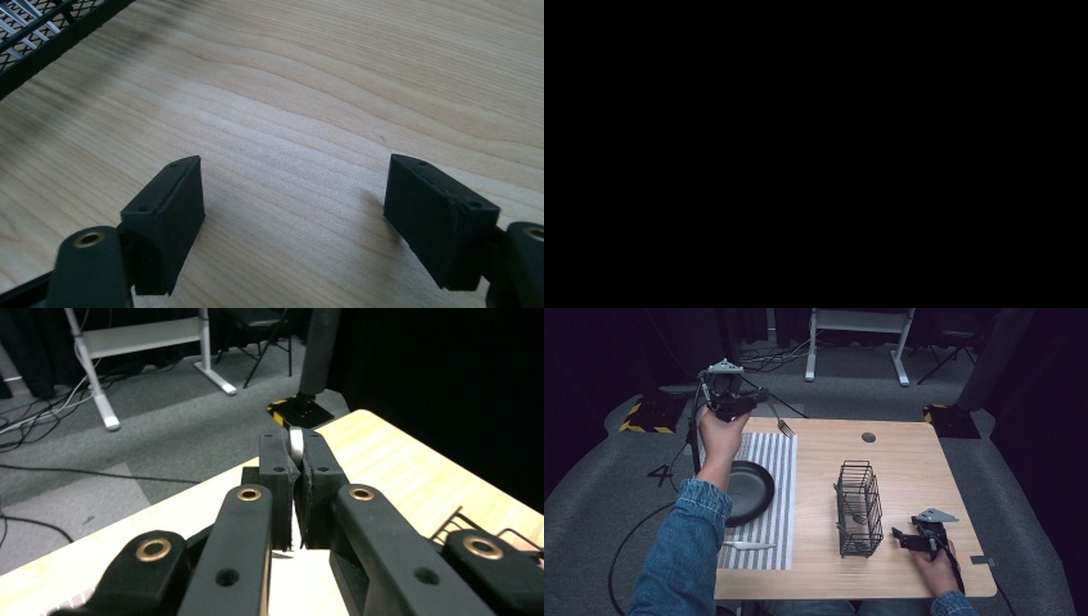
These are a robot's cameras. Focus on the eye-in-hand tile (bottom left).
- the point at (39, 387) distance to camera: 167.3 centimeters
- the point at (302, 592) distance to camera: 37.0 centimeters
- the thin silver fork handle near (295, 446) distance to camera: 10.1 centimeters
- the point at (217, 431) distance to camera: 164.2 centimeters
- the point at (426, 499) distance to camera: 51.5 centimeters
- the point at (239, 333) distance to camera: 235.0 centimeters
